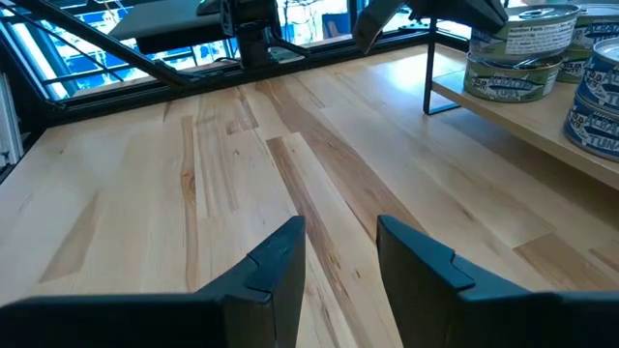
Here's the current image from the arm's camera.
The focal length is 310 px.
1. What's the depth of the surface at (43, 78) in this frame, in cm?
49.0 cm.
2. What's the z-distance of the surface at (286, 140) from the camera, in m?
0.387 m.
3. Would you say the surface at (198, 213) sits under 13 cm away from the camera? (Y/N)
N.
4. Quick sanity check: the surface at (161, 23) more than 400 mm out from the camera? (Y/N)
Y.
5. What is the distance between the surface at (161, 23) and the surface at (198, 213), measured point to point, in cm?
70.4 cm.
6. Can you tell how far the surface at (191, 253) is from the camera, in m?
0.255 m.
